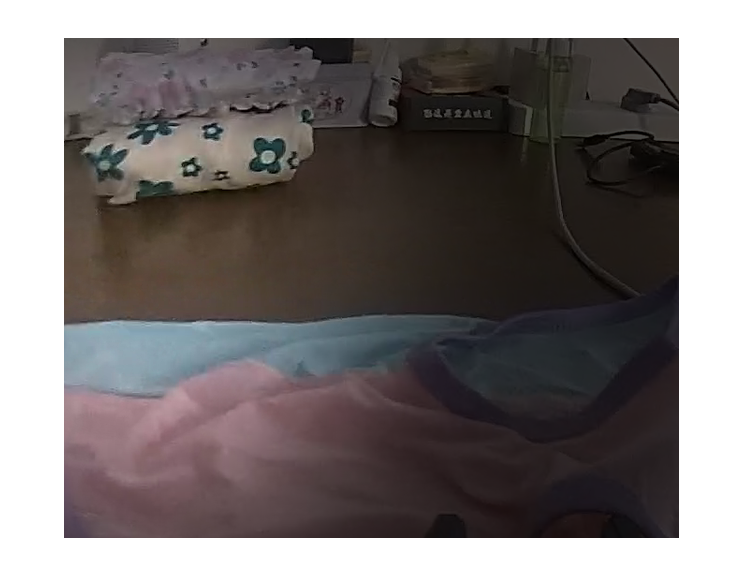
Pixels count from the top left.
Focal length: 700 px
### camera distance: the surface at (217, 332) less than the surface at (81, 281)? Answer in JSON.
{"result": true}

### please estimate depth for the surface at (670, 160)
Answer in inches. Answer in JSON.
{"result_in": 23.2}

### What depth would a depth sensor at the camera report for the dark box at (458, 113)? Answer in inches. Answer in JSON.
{"result_in": 26.9}

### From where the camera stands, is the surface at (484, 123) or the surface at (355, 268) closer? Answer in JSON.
{"result": "surface at (355, 268)"}

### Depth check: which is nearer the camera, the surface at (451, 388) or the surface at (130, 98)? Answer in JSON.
{"result": "surface at (451, 388)"}

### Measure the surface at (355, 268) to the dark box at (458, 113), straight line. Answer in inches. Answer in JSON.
{"result_in": 14.1}

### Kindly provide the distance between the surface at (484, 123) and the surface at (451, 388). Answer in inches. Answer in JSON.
{"result_in": 19.4}

